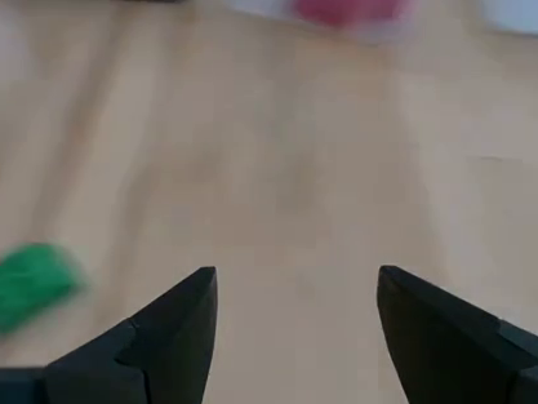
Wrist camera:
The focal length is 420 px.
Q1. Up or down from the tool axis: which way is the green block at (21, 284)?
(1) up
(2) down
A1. (2) down

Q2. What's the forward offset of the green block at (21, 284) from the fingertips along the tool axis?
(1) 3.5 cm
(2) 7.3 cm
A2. (2) 7.3 cm

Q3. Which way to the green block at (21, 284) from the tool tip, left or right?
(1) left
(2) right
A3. (1) left

